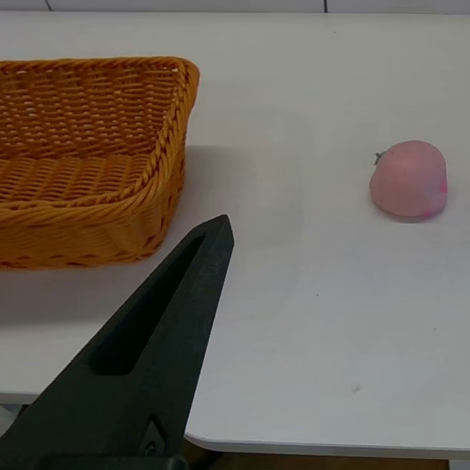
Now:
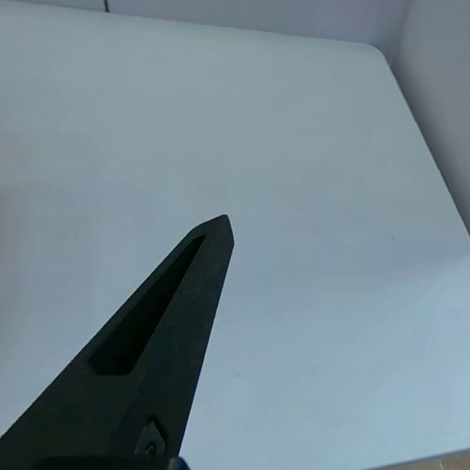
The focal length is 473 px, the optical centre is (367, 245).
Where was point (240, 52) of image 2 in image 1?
[443, 36]
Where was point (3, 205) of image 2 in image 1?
[236, 164]
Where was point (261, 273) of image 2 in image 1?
[462, 233]
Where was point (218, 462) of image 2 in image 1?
[411, 412]
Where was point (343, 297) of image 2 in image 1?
out of view
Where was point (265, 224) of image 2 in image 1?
[467, 187]
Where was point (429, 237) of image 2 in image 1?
out of view
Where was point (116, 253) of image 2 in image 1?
[323, 206]
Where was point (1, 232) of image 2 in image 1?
[232, 184]
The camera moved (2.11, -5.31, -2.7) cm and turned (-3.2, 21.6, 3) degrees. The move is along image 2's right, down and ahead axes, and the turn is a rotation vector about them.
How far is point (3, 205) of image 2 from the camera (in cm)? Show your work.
Match in image 1: (236, 164)
Lens distortion: too large to triangulate
Estimated depth ≈ 37.5 cm
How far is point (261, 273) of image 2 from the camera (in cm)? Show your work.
Match in image 1: (462, 233)
Lens distortion: small
Corrected for the turn = (462, 233) rotated by (3.2, -21.6, -3) degrees = (280, 206)
Disparity in y = 206 - 273 = -67 px
Pixels from centre = 206 - 245 = -39 px
Depth = (focal length * move down - pixels from centre * move ahead) / disparity = (473 * (-5.31) - (-39) * (-2.7)) / (-67) = (-2511.63 - 105.3) / (-67) = -2616.93 / (-67) = 39.1 cm
